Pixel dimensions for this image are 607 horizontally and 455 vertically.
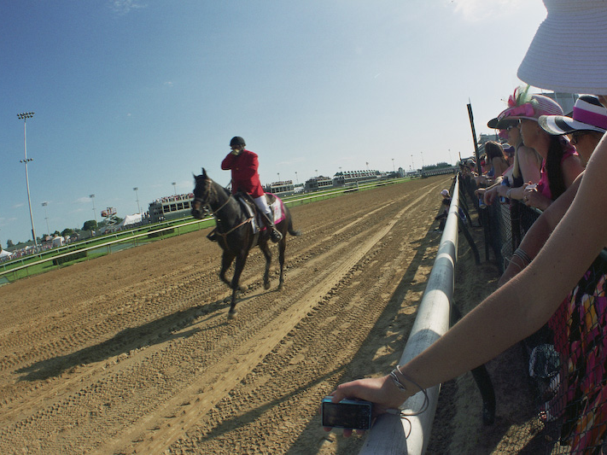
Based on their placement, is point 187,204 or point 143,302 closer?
point 143,302

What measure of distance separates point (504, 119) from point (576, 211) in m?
2.63

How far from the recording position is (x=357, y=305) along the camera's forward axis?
5510 millimetres

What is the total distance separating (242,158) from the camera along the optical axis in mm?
7025

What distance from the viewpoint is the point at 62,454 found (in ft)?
10.5

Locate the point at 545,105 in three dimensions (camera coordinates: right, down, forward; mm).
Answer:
(1864, -942, 2842)

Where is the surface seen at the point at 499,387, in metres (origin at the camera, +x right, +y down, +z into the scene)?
(1.47, 1.21, 2.77)

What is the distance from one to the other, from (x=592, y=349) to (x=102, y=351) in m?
5.69

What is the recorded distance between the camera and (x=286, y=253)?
33.8 ft

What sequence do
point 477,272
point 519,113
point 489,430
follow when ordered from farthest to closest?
point 477,272 > point 519,113 > point 489,430

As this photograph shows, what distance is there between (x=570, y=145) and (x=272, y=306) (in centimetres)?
467

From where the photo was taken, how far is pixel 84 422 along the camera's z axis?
361cm

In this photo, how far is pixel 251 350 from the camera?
4.55 m

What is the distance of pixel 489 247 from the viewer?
6.72 m

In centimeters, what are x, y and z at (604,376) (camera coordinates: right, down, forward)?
(105, 52, 128)

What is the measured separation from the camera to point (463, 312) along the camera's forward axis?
4.49 metres

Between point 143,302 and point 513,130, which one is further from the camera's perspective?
point 143,302

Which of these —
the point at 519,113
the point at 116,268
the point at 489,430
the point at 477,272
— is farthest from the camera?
the point at 116,268

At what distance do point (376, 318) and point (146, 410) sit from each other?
284 cm

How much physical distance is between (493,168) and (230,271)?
588 centimetres

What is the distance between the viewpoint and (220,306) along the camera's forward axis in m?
6.46

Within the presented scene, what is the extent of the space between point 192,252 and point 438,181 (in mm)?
36665

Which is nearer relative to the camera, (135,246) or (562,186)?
(562,186)
